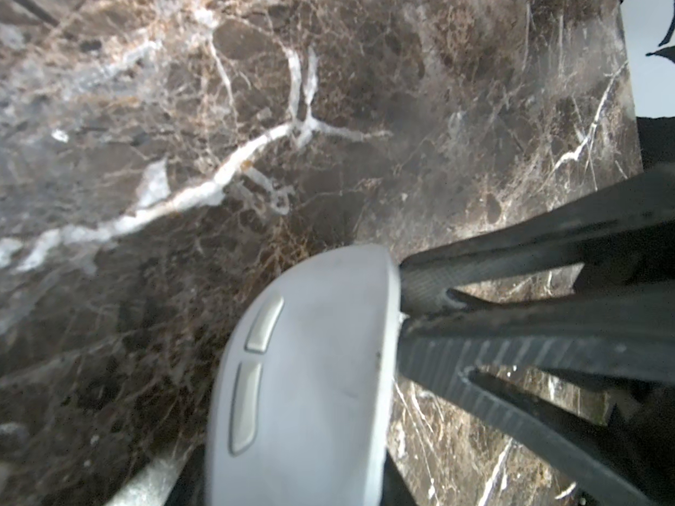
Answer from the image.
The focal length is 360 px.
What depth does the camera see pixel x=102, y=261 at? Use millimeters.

The distance between the camera and pixel x=102, y=261 comes out to 82 millimetres.

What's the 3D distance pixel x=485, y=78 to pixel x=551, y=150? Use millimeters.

Between pixel x=485, y=78 and pixel x=551, y=150, the distance is 82 millimetres.

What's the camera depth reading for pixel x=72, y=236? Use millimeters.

The distance between the lens and pixel x=72, y=236 is 77 millimetres.

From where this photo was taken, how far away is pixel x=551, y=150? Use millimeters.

Relative to the camera, pixel x=551, y=150 sits at a depth of 246 millimetres.

